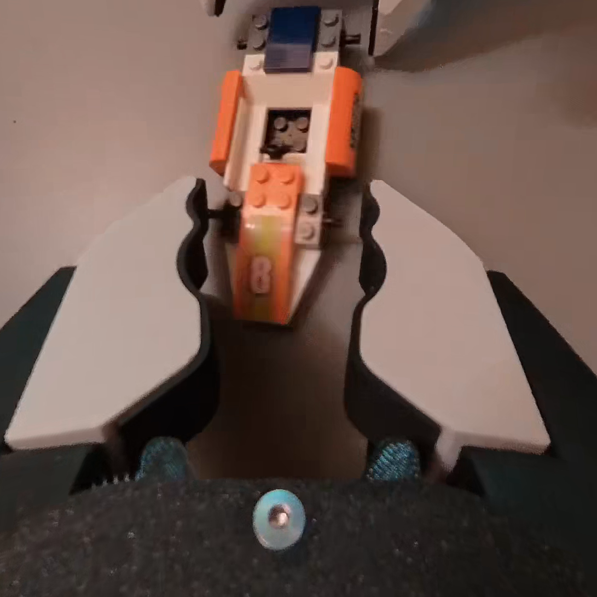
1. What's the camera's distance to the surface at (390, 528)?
Roughly 55 millimeters.
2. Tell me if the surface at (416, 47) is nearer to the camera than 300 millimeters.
yes
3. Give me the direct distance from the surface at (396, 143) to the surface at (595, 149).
Straight line: 66 millimeters.
